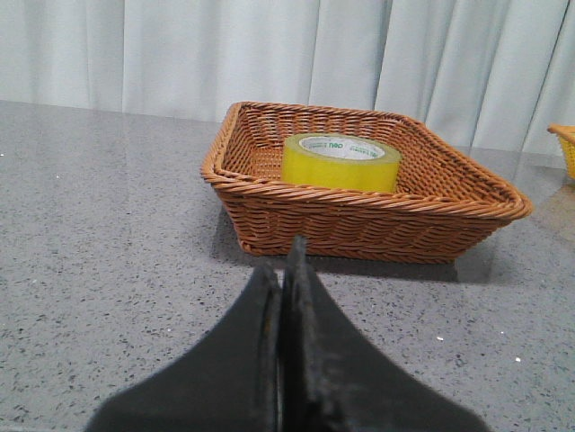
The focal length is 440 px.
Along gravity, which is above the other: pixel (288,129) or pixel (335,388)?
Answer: pixel (335,388)
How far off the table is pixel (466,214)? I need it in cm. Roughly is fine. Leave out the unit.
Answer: 6
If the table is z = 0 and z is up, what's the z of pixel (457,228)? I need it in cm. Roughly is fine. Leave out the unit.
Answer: 5
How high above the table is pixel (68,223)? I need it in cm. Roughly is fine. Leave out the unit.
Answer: 0
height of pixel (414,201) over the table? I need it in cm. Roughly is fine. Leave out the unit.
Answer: 7
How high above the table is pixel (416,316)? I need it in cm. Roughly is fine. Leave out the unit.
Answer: 0
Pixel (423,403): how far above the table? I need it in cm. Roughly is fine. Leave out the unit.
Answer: 12
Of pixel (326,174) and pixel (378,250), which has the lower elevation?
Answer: pixel (378,250)
